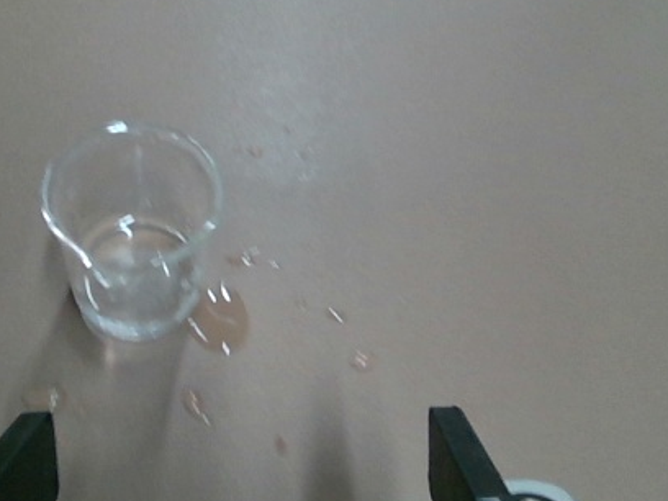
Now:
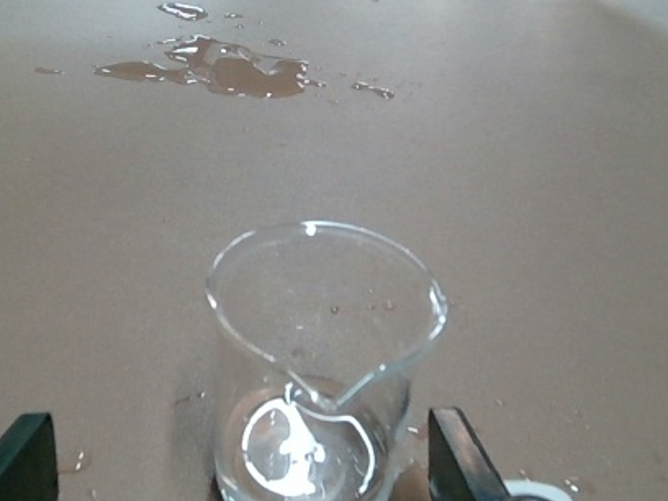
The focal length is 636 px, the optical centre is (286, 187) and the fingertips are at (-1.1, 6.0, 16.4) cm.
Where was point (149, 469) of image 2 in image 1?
[29, 267]
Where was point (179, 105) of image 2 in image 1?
out of view
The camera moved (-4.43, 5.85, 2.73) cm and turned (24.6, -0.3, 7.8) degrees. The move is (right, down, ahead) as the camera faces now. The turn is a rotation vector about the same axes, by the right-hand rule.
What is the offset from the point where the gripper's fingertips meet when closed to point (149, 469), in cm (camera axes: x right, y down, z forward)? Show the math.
In image 1: (29, 267)
Lens distortion: small
Corrected for the turn = (29, 267) rotated by (-24.6, 0.3, -7.8) degrees = (23, 623)
Disparity in y = 623 - 469 = 154 px
Pixels from centre = 623 - 187 = 436 px
Depth = (focal length * move down - pixels from centre * move ahead) / disparity = (636 * 5.85 - 436 * 2.73) / 154 = (3720.6 - 1190.28) / 154 = 2530.32 / 154 = 16.4 cm
Right of the camera = (x - centre x) * depth / focal length = (149 - 286) * 16.4 / 636 = -3.5 cm
Down from the camera = (y - centre y) * depth / focal length = (469 - 187) * 16.4 / 636 = 7.3 cm
Offset = (right, down, depth) - fingertips = (-3.5, 7.3, 16.4) - (-1.1, 6.0, 16.4) = (-2.4, 1.3, 0.0) cm
Would the fingertips close on that exact spot? maybe
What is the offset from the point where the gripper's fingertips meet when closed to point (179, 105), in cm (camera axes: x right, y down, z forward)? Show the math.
In image 1: out of view, so can't triangulate
Depth ~ 37.5 cm
Right of the camera = (x - centre x) * depth / focal length = (179 - 286) * 37.5 / 636 = -6.3 cm
Down from the camera = (y - centre y) * depth / focal length = (105 - 187) * 37.5 / 636 = -4.8 cm
Offset = (right, down, depth) - fingertips = (-6.3, -4.8, 37.5) - (-1.1, 6.0, 16.4) = (-5.2, -10.8, 21.1) cm
Would the fingertips close on that exact spot? no
